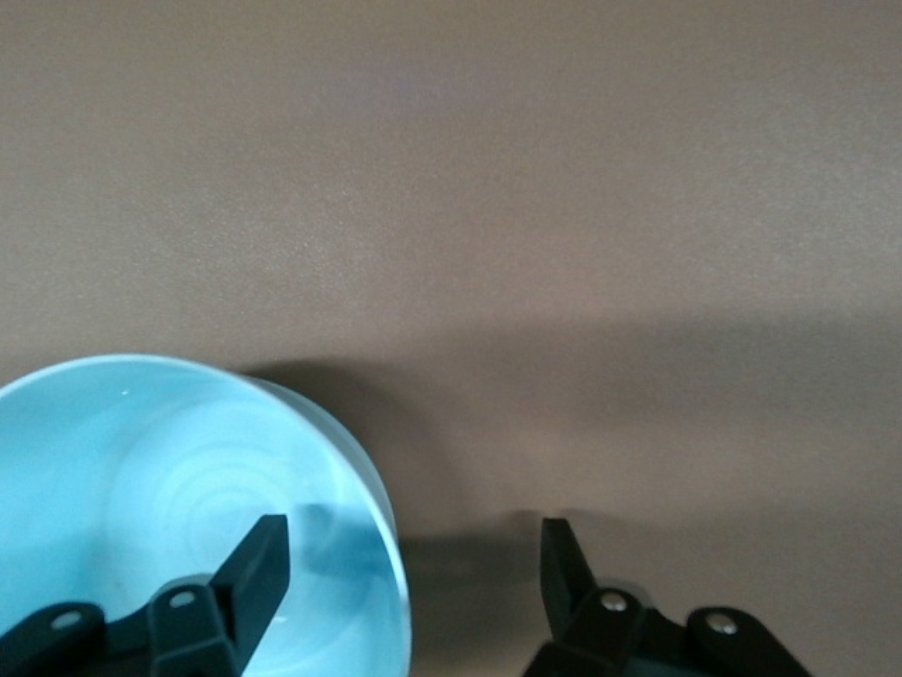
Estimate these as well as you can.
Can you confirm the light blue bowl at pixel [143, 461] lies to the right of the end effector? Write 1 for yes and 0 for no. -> 0
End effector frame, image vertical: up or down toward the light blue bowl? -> Judging by the wrist camera, the tool tip reaches alignment with the light blue bowl by moving up.
